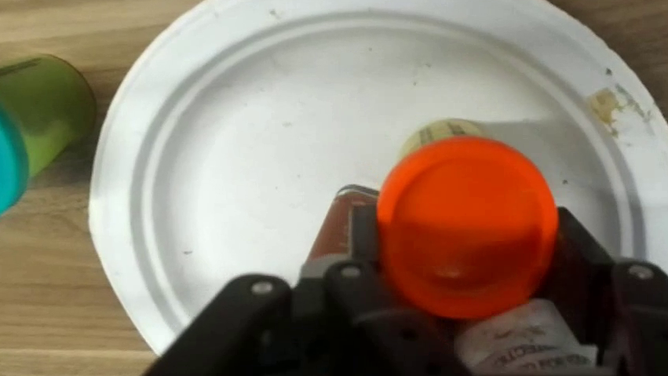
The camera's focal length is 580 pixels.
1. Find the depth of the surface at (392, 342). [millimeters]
Somewhere near 95mm.
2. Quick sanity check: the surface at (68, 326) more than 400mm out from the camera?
no
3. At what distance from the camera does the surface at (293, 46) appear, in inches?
About 7.6in.
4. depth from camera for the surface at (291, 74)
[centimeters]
I'd say 20.4cm.
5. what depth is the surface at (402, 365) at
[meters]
Depth: 0.089m.
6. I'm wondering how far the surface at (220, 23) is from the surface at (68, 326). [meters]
0.188m
